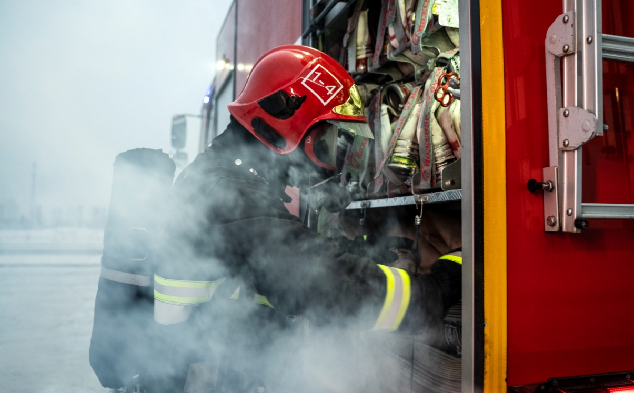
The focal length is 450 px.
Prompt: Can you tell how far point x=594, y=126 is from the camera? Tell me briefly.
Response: Roughly 24.9 inches from the viewpoint.

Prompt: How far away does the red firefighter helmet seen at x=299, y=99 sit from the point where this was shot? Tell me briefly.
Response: Around 39.4 inches.

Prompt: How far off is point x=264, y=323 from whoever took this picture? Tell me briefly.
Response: Point x=264, y=323 sits about 38.6 inches away.

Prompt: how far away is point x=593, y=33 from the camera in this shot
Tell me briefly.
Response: Around 25.6 inches.

